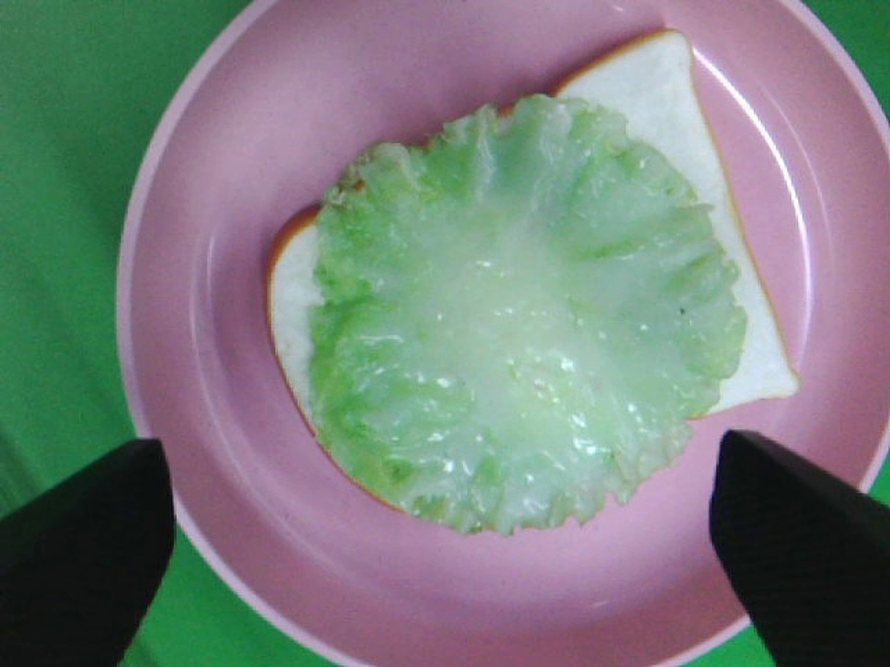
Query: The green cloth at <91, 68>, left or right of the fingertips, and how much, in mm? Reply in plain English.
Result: The sideways correction needed to align the end effector with the green cloth at <91, 68> is 92 mm to the left.
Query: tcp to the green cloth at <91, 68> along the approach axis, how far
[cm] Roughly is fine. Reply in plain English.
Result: Measured along the approach axis, the fingertips are short of the green cloth at <91, 68> by 9 cm.
